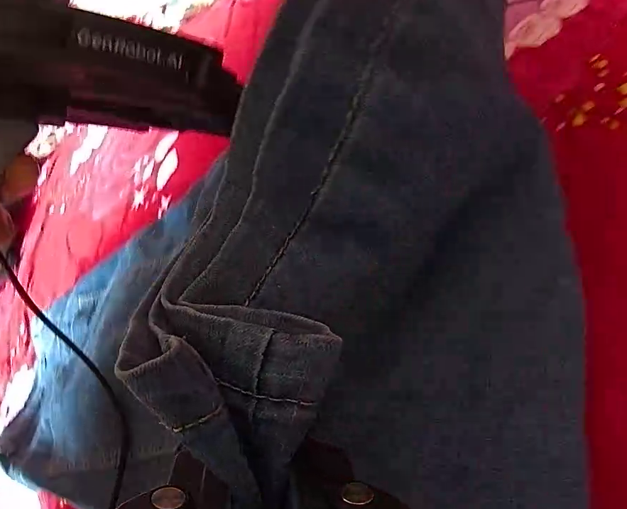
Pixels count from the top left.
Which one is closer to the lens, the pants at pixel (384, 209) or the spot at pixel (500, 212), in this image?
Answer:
the pants at pixel (384, 209)
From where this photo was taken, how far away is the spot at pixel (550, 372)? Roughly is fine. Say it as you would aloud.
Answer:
twelve centimetres
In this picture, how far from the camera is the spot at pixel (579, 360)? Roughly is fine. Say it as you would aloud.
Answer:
twelve centimetres
